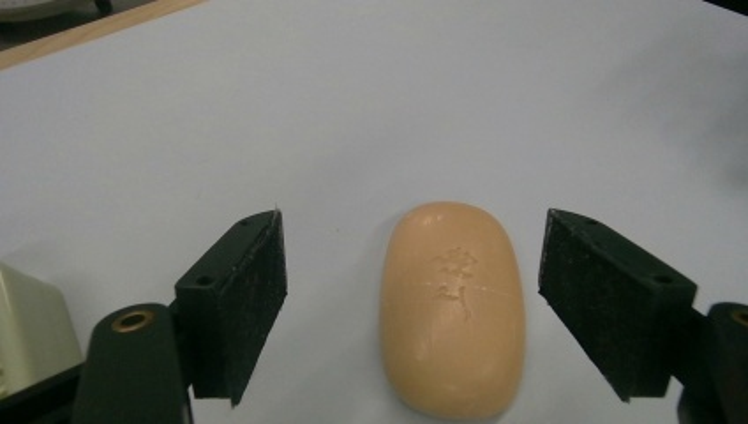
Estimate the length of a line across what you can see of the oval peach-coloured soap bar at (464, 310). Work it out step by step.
Physical size ≈ 5.6 cm
Edge pixels: (380, 310), (524, 310)
Size in pixels = 524 − 380 = 144 px
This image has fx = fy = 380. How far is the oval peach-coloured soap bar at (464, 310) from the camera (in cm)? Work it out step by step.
Distance from the camera = focal length × physical size ÷ size in pixels = 380 × 5.6 ÷ 144 = 14.8 cm
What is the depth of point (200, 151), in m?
0.23
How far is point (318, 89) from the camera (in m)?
0.26
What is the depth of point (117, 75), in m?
0.27
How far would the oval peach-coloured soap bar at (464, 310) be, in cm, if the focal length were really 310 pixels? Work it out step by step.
Distance from the camera = focal length × physical size ÷ size in pixels = 310 × 5.6 ÷ 144 = 12.1 cm
